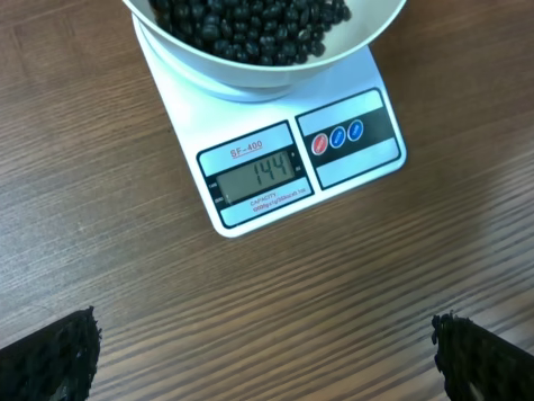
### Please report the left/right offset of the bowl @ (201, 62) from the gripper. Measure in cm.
3.5 cm to the left

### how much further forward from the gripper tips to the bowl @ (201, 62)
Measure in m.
0.116 m

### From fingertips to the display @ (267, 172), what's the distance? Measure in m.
0.166 m

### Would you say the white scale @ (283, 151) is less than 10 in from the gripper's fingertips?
yes

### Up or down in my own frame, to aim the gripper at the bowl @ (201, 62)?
up

